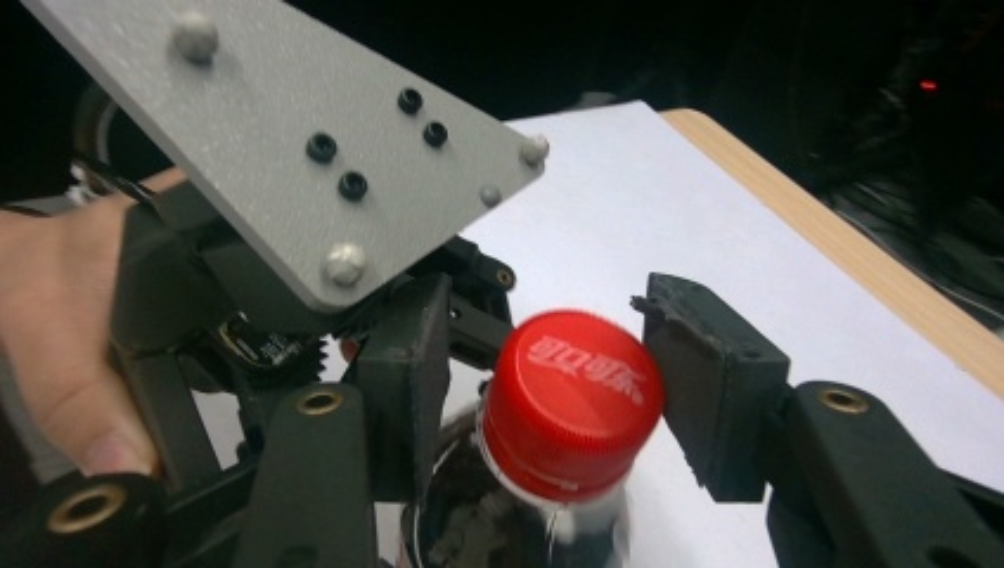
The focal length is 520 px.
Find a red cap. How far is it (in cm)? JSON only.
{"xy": [574, 396], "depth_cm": 9.9}
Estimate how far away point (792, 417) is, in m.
0.081
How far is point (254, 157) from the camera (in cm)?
6.4
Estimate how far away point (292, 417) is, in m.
0.075
